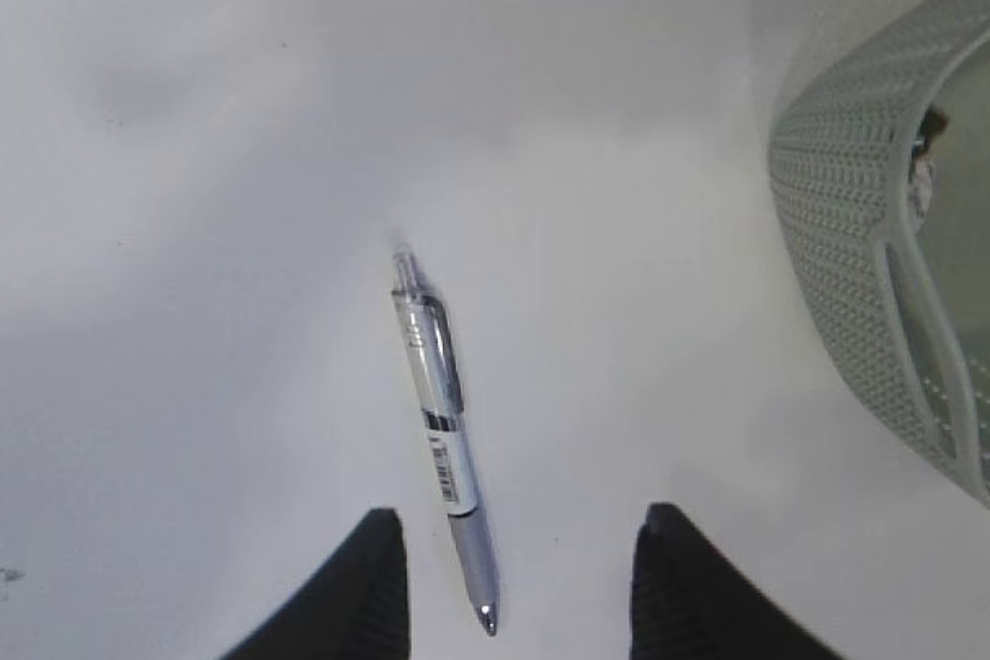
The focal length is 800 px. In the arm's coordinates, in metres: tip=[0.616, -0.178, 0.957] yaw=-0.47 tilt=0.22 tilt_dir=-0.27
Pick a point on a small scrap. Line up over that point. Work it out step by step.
Small scrap: at (922, 195)
Going straight down, the gripper lands at: (407, 260)
Offset right in the image: about 0.182 m
Offset up in the image: about 0.016 m
Image right, in the arm's axes = (cos(yaw), sin(yaw)) = (cos(-0.47), sin(-0.47)) = (0.892, -0.453)
Image up, in the arm's axes = (-sin(yaw), cos(yaw)) = (0.453, 0.892)
Move = offset right * image right + offset up * image up = 0.182 * (0.892, -0.453) + 0.016 * (0.453, 0.892) = (0.170, -0.068) m
Goal = tip + move = (0.616, -0.178) + (0.170, -0.068) = (0.786, -0.246) m
Length of the move = sqrt(0.170^2 + (-0.068)^2) = 0.183 m
Lined up before moving (within 0.02 m)? 0.183 >= 0.02, so no
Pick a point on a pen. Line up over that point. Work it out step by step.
Pen: at (445, 433)
Going straight down, the gripper lands at: (407, 260)
Offset right in the image: about 0.009 m
Offset up in the image: about -0.059 m
Image right, in the arm's axes = (cos(yaw), sin(yaw)) = (cos(-0.47), sin(-0.47)) = (0.892, -0.453)
Image up, in the arm's axes = (-sin(yaw), cos(yaw)) = (0.453, 0.892)
Move = offset right * image right + offset up * image up = 0.009 * (0.892, -0.453) + (-0.059) * (0.453, 0.892) = (-0.019, -0.057) m
Goal = tip + move = (0.616, -0.178) + (-0.019, -0.057) = (0.597, -0.235) m
Length of the move = sqrt((-0.019)^2 + (-0.057)^2) = 0.060 m
Lined up before moving (within 0.02 m)? 0.060 >= 0.02, so no
